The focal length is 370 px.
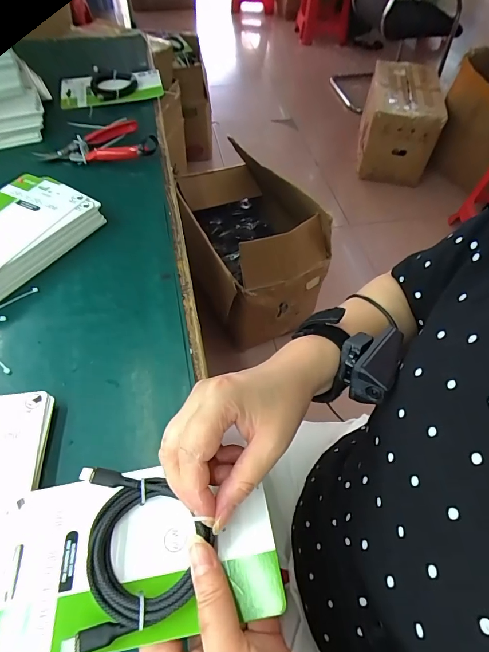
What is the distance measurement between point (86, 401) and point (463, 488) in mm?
293

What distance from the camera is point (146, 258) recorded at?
0.437m

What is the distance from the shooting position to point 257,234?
4.634 ft

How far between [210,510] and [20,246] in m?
0.363

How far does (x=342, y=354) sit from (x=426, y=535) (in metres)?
0.130

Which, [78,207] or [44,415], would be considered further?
[78,207]

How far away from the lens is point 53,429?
0.318 m

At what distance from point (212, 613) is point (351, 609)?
0.172m

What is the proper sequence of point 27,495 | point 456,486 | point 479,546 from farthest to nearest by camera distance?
point 27,495 > point 456,486 > point 479,546

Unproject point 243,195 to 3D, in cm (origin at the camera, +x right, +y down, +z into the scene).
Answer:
(-0.3, -46.8, 131.7)

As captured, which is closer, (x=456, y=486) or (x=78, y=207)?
(x=456, y=486)

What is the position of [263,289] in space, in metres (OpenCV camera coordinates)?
(0.054, -0.102, 1.030)

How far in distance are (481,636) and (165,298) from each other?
341 millimetres

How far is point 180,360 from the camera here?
355 mm

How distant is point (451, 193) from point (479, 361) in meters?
1.754

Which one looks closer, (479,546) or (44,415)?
(479,546)

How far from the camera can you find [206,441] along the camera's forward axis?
0.212 meters

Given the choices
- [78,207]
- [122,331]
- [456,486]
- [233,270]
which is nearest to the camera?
[456,486]

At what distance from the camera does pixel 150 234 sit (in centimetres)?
46.1

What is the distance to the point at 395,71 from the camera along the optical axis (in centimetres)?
201.0

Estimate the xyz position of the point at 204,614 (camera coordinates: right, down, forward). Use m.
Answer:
(-0.021, 0.151, 0.192)

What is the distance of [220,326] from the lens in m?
1.168

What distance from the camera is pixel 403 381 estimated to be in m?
0.258
